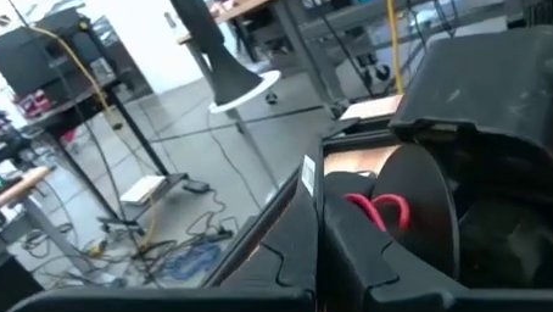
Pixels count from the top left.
(1) Is pixel <358, 300> or is pixel <152, 40> the farther one from the camera?
Solution: pixel <152, 40>
(2) How far do you reckon pixel <116, 262> is from pixel <358, 300>? Give it in meters. Leave out the unit.
Solution: 2.70
(3) What's the spatial distance between pixel <353, 274> and pixel <152, 40>? Give it in meters. Leave out the unit.
Solution: 5.97
(4) Please estimate how far pixel <307, 115> lies from pixel <213, 178>. Give it in meters. Leave out the unit.
Solution: 0.89
(5) between pixel <353, 274> and pixel <213, 178> which is further from camera
Solution: pixel <213, 178>
(6) What depth does the camera see pixel <307, 115> at? Give it in meters. Leave out the unit.
Solution: 3.15
